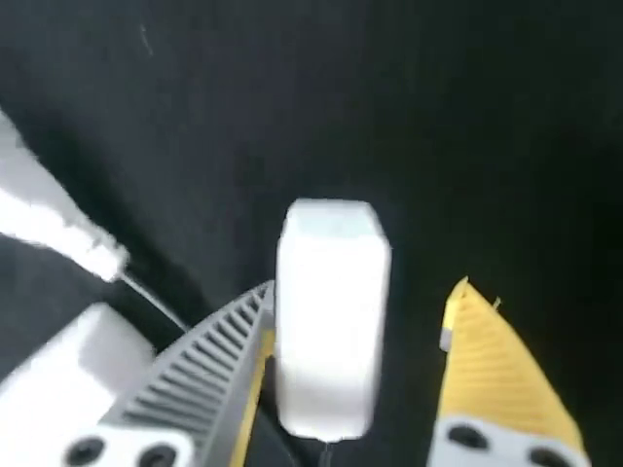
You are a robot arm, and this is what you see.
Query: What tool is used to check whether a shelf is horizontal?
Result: A spirit level
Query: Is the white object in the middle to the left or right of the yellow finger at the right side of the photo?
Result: Left
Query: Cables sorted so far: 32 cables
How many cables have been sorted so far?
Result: 32 cables have been sorted so far.
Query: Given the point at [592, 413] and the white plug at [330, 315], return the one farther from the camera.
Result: The point at [592, 413], it's more distant.
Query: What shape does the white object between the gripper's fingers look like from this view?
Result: Rectangular
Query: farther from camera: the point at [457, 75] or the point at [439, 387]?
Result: the point at [439, 387]
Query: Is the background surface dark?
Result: Yes, the surface behind the objects is dark.
